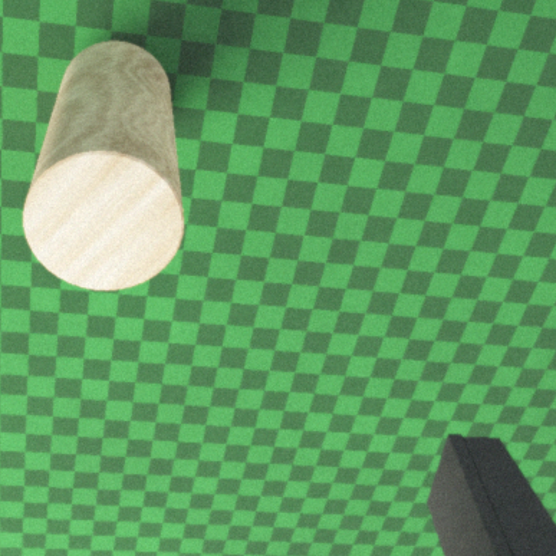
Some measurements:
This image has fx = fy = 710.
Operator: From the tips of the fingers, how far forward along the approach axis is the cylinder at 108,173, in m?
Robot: Around 0.053 meters.
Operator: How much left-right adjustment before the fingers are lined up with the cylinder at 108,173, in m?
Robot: Left by 0.016 meters.
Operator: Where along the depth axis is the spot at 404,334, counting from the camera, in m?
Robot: Around 0.284 meters.
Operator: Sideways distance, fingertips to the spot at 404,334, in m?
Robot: Right by 0.086 meters.
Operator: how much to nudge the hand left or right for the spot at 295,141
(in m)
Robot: Right by 0.036 meters.
